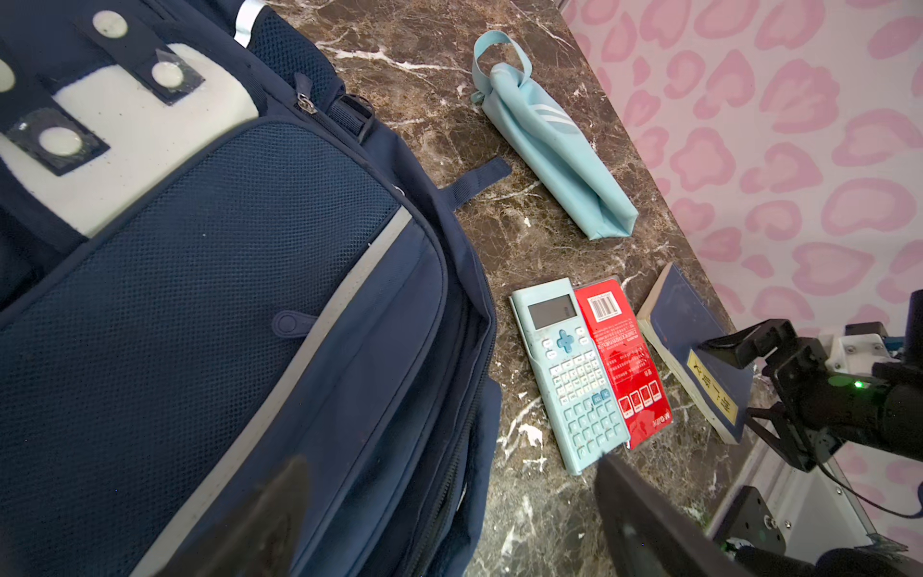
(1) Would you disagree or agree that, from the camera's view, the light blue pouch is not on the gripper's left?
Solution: Agree.
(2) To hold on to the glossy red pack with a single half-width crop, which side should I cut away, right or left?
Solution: Left.
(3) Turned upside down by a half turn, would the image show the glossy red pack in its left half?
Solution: Yes.
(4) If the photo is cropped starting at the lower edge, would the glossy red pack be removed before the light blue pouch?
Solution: Yes.
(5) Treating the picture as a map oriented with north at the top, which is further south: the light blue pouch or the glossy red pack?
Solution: The glossy red pack.
